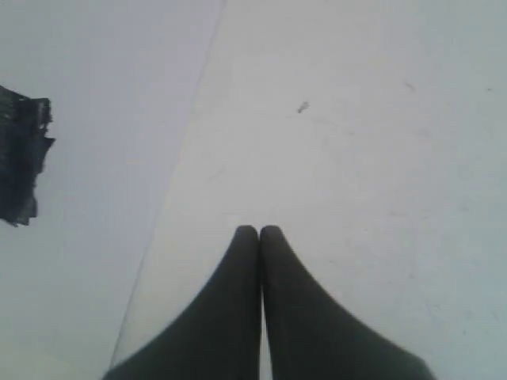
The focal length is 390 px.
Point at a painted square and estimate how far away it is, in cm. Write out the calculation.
Location: (20, 162)
Endpoints: (27, 96), (27, 225)
Apparent size = 225 − 96 = 129 px
Actual size ≈ 8.1 cm
Distance from the camera = focal length × actual size / apparent size = 390 × 8.1 / 129 = 24.5 cm
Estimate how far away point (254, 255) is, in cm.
9.9
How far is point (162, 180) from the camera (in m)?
0.24
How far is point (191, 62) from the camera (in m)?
0.22
